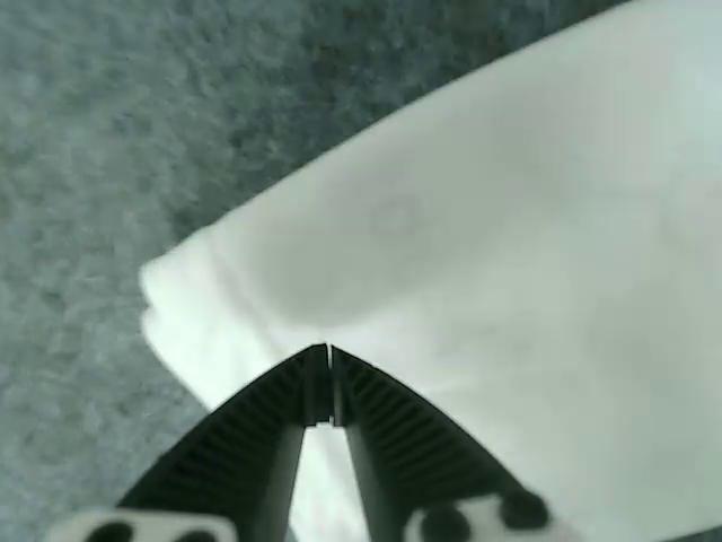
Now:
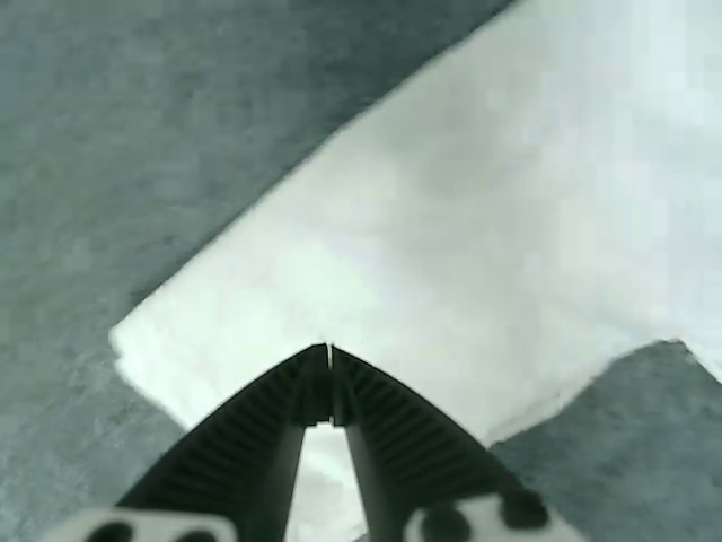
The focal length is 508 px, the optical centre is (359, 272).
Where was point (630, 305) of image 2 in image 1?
out of view
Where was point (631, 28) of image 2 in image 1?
out of view
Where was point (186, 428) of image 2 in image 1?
hidden
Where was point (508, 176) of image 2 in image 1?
out of view
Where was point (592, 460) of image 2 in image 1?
out of view
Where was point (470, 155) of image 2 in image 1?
out of view
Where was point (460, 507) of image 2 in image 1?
on the gripper
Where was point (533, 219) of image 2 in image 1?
out of view
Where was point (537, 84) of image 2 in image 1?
out of view
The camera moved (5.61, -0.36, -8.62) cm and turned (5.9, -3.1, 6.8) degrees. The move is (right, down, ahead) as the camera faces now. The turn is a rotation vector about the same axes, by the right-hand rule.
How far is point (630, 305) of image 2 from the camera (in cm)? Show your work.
Match in image 1: out of view, so can't triangulate
Depth ≈ 21.7 cm
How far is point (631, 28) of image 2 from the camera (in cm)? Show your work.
Match in image 1: out of view, so can't triangulate
Depth ≈ 19.6 cm
